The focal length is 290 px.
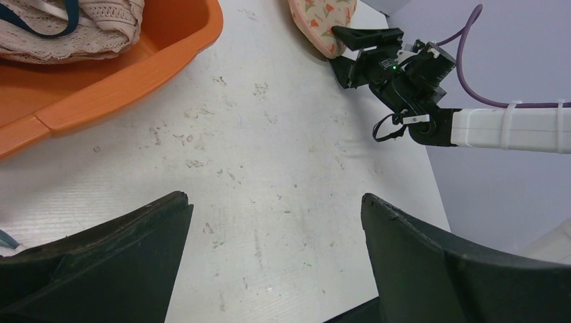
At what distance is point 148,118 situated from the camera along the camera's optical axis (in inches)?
13.07

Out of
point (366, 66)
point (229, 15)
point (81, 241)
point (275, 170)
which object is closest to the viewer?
point (81, 241)

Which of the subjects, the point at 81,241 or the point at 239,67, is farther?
the point at 239,67

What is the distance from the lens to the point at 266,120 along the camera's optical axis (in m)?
0.444

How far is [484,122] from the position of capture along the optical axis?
1.310ft

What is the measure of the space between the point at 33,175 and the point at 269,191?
254 mm

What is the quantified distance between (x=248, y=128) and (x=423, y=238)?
35.3 centimetres

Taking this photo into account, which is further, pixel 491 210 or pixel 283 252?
pixel 491 210

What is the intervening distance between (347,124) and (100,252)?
0.531 m

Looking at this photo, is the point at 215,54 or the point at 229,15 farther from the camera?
the point at 229,15

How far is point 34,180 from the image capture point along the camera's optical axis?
9.97 inches

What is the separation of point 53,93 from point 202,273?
0.764 ft

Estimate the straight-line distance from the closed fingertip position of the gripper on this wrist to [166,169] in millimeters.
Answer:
219

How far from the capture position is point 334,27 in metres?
0.539

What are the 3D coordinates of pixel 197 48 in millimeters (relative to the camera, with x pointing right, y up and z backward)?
(-80, 108, -267)

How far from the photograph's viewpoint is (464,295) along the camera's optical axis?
62 mm

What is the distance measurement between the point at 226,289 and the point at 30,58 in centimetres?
28.6

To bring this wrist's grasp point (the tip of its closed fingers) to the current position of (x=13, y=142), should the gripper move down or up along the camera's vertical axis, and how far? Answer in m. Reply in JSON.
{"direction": "up", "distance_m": 0.030}

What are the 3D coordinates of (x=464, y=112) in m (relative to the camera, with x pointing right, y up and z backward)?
(0.260, 0.077, -0.417)

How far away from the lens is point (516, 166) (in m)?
0.657

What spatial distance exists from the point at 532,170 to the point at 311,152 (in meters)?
0.526

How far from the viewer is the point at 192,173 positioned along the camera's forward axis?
34.6cm

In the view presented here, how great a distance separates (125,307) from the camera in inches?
3.53

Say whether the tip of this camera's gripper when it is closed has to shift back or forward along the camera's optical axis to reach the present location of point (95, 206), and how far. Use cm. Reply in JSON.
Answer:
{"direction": "forward", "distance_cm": 12.6}

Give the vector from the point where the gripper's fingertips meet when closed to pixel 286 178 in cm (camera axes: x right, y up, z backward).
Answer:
(0.9, -0.3, -28.5)

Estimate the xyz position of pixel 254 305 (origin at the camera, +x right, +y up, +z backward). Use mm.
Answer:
(-35, -167, -345)

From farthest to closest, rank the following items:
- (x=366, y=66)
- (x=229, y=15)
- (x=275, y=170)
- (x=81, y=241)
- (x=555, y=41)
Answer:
(x=555, y=41) > (x=366, y=66) > (x=229, y=15) > (x=275, y=170) > (x=81, y=241)
